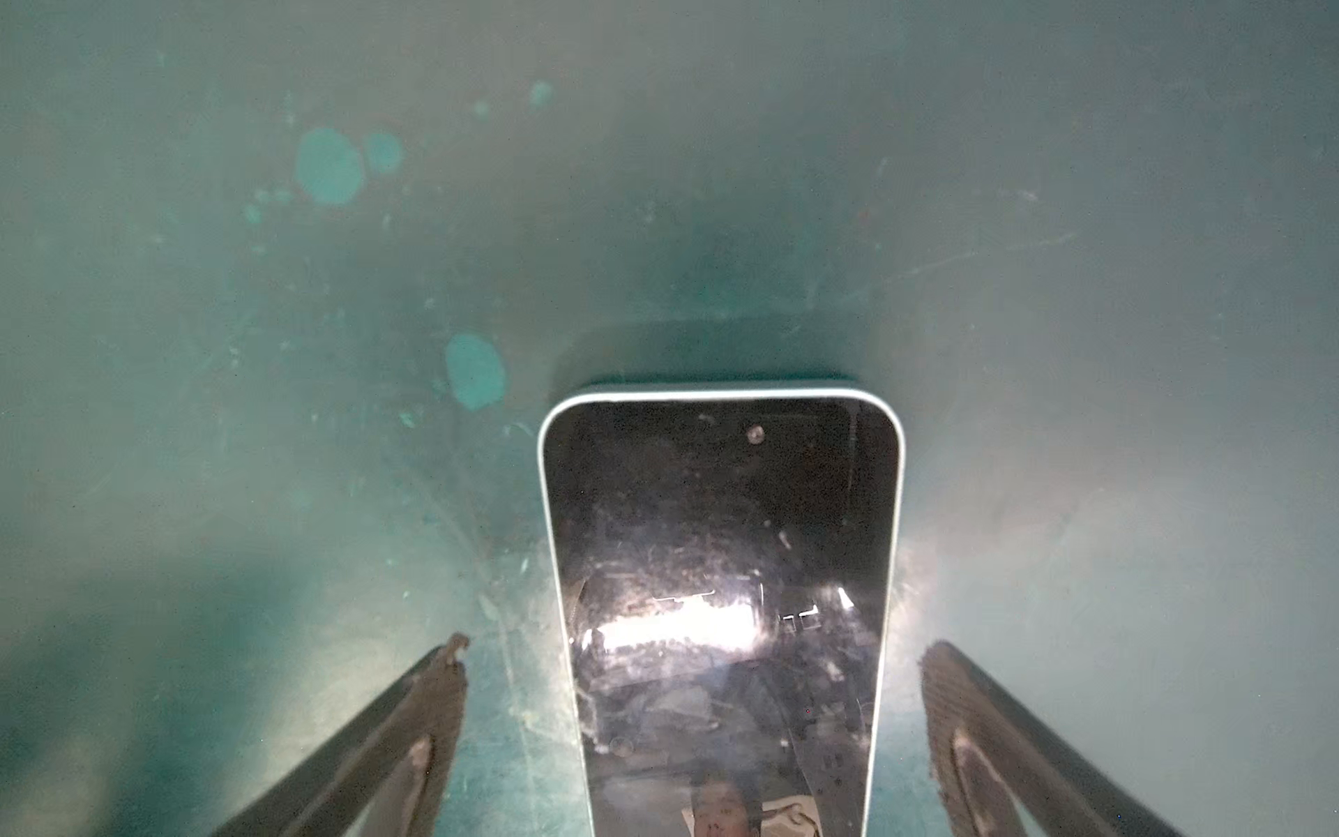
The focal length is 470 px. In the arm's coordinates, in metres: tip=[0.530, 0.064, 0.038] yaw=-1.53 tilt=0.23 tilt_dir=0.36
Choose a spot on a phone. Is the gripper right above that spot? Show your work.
Phone: pixel (720, 579)
Where the gripper would land: (691, 637)
Offset right in the picture: about 0.006 m
Offset up in the picture: about 0.015 m
Picture right, in the arm's axes = (cos(yaw), sin(yaw)) = (cos(-1.53), sin(-1.53)) = (0.041, -0.999)
Picture up, in the arm's axes = (-sin(yaw), cos(yaw)) = (0.999, 0.041)
Move = offset right * picture right + offset up * picture up = 0.006 * (0.041, -0.999) + 0.015 * (0.999, 0.041) = (0.015, -0.005) m
Goal = tip + move = (0.530, 0.064) + (0.015, -0.005) = (0.545, 0.059) m
Length of the move = sqrt(0.015^2 + (-0.005)^2) = 0.016 m
Lined up (within 0.02 m)? 0.016 < 0.02, so yes
